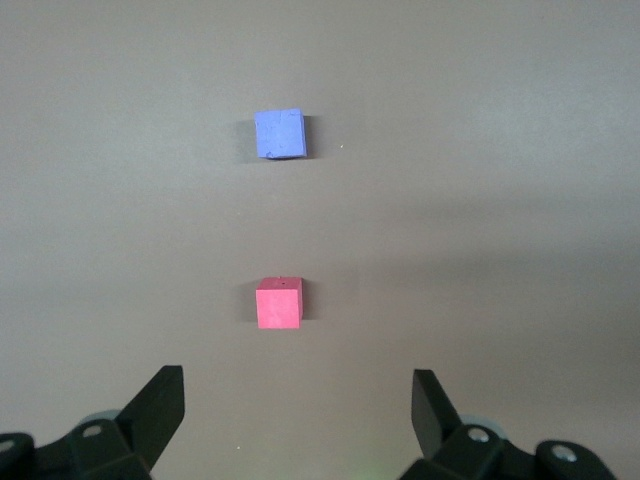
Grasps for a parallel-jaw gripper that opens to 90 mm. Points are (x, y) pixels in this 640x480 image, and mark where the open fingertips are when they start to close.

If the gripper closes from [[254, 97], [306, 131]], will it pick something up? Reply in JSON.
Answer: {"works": false, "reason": "slips"}

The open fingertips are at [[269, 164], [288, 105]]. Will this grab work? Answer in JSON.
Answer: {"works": true}

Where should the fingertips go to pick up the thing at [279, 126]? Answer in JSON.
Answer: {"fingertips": [[253, 137], [312, 133]]}

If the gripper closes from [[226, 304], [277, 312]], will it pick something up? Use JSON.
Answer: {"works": false, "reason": "finger_hits_object"}

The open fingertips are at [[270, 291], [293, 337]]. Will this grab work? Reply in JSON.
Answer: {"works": false, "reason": "finger_hits_object"}

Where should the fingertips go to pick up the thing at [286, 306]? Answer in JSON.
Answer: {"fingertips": [[254, 302], [307, 300]]}

